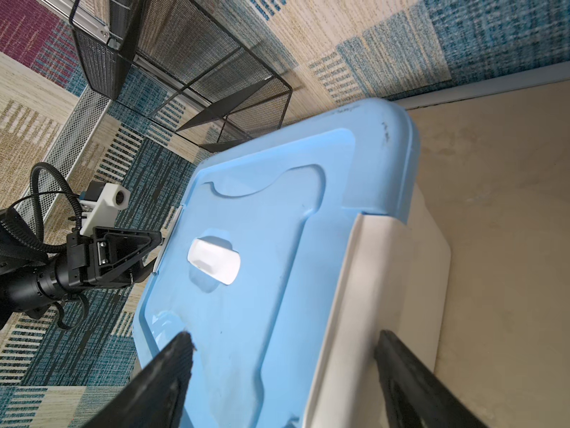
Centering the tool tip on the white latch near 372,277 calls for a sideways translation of 3.8 centimetres to the right.
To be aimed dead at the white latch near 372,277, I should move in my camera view up.
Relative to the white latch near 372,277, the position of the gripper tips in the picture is lower.
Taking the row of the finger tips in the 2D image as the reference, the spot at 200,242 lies above it.
